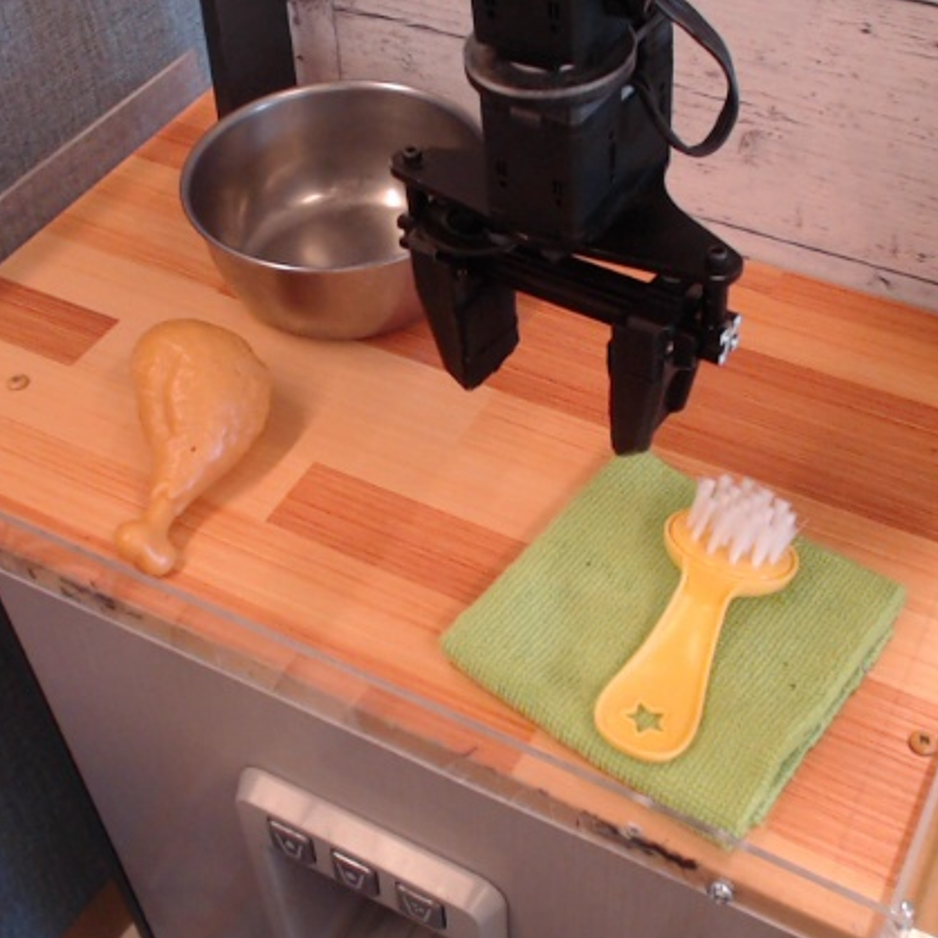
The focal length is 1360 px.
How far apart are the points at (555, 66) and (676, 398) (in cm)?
10.9
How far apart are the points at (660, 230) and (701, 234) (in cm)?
1.0
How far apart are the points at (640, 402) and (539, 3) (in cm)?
10.6
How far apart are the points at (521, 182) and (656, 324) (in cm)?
4.7
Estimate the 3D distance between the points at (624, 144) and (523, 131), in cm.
2.8
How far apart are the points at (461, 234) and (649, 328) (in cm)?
6.6
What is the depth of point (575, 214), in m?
0.328
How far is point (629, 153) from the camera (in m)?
0.338
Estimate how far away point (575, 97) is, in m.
0.303
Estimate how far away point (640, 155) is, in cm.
34.3
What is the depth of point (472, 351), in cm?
39.0
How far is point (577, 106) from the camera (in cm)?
30.8
